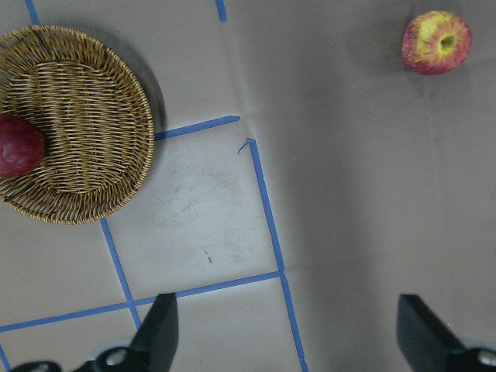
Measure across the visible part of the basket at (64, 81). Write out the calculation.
Actual size ≈ 24.4 cm
Edge pixels: (77, 31), (77, 223)
Apparent size = 223 − 31 = 192 px
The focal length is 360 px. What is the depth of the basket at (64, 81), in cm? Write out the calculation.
Depth = focal length × actual size / apparent size = 360 × 24.4 / 192 = 45.8 cm
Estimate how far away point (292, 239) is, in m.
0.52
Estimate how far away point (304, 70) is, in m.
0.47
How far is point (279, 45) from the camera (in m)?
0.46
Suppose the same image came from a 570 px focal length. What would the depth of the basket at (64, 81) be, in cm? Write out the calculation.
Depth = focal length × actual size / apparent size = 570 × 24.4 / 192 = 72.4 cm
